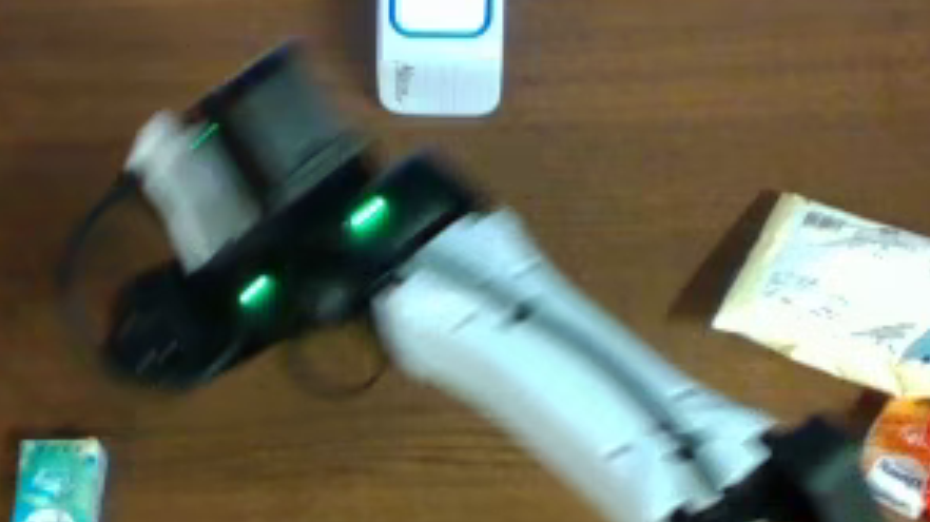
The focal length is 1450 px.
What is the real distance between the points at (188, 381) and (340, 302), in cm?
16.4
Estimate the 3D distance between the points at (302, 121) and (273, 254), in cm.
8.9
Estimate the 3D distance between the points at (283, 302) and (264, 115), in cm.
11.2
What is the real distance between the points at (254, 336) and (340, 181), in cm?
12.9
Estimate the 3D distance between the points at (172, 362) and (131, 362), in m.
0.06
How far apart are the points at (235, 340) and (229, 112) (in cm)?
13.4
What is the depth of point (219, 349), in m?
0.76
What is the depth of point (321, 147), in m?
0.68
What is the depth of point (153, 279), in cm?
76.3
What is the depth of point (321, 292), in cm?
65.7
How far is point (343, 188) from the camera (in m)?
0.68
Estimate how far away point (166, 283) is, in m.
0.75
